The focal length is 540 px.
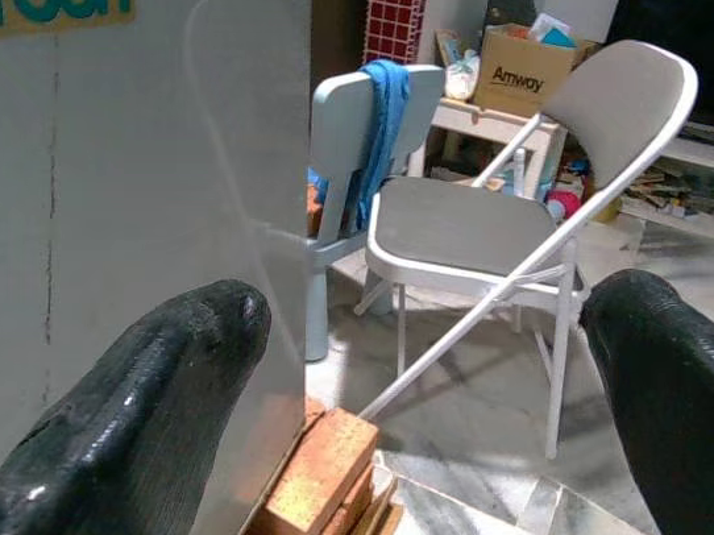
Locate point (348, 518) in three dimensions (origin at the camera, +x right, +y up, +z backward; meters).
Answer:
(-0.013, -0.386, -0.815)

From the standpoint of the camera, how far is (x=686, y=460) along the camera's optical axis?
0.07 meters

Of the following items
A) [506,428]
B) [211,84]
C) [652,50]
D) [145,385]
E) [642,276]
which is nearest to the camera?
[145,385]

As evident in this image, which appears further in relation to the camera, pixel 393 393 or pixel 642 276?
pixel 393 393

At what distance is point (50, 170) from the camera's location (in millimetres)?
292

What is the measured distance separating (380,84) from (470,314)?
0.45 m

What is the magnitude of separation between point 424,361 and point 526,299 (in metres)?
0.20

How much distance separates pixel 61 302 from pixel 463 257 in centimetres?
67.1

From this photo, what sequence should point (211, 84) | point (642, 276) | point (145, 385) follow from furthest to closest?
point (211, 84)
point (642, 276)
point (145, 385)

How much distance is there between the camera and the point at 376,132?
1.04m

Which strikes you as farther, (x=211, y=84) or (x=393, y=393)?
(x=393, y=393)

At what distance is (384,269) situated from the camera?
86.9 cm

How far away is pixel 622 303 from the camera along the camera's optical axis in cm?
8.8

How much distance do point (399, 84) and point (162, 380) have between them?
1.01 metres

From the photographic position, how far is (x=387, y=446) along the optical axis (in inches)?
40.83

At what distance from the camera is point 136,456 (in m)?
0.06

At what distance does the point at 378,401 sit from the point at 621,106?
0.65 m

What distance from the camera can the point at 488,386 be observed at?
119.6cm

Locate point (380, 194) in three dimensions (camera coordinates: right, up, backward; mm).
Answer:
(46, 144, -1060)

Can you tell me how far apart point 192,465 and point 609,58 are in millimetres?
1103

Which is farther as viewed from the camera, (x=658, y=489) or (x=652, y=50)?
(x=652, y=50)

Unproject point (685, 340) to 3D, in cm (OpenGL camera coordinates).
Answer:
(4.5, -1.0, -7.2)

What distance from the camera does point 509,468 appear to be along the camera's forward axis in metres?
1.02
